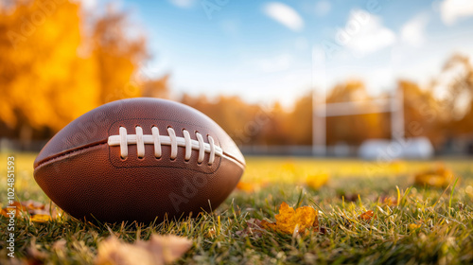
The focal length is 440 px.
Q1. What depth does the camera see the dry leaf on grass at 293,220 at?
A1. 20.7 in

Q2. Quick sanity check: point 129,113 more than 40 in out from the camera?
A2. No

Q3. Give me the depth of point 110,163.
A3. 21.6 in

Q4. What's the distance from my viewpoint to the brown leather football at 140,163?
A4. 21.8 in

